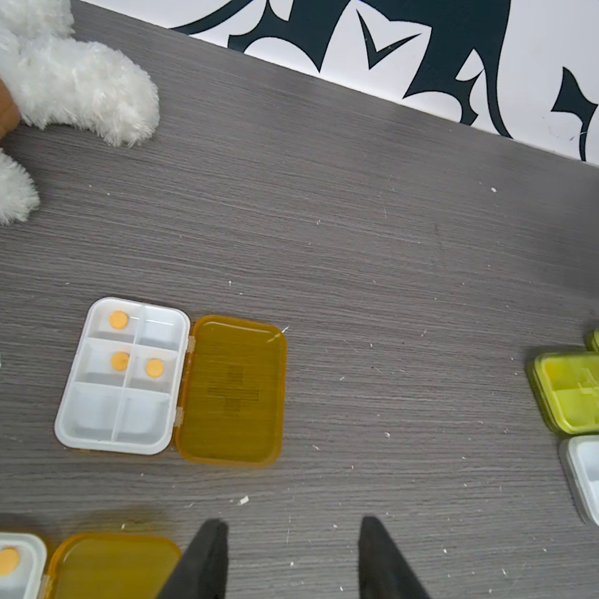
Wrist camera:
Looking down the gripper's axis, how far ahead of the tips is the flipped-out lid @ column 234, row 374? No need to be exact. Answer in a sentence. -> Measured along the approach axis, the fingertips are short of the flipped-out lid @ column 234, row 374 by 174mm.
is the flipped-out lid @ column 234, row 374 more right than the gripper fingers -> No.
